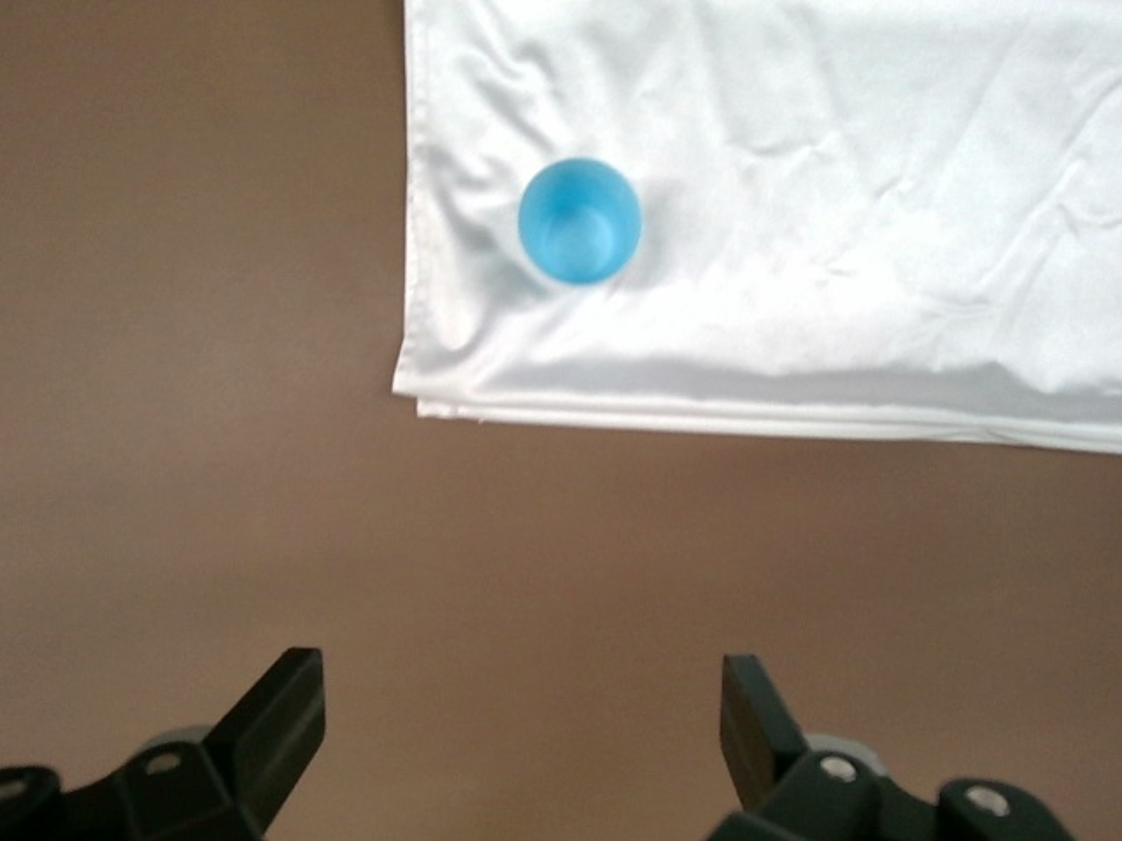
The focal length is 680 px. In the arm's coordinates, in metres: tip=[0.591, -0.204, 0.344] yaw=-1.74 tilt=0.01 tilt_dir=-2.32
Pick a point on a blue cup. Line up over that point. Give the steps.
Blue cup: pixel (579, 214)
Going straight down, the gripper lands at: (549, 467)
Gap right in the picture ~ 0.026 m
Gap up in the picture ~ 0.182 m
Picture right, in the arm's axes = (cos(yaw), sin(yaw)) = (cos(-1.74), sin(-1.74)) = (-0.168, -0.986)
Picture up, in the arm's axes = (-sin(yaw), cos(yaw)) = (0.986, -0.168)
Move = gap right * picture right + gap up * picture up = 0.026 * (-0.168, -0.986) + 0.182 * (0.986, -0.168) = (0.175, -0.056) m
Target = tip + move = (0.591, -0.204) + (0.175, -0.056) = (0.766, -0.260) m
Distance to move = sqrt(0.175**2 + (-0.056)**2) = 0.184 m
Lined up before moving (within 0.02 m)? 0.184 >= 0.02, so no
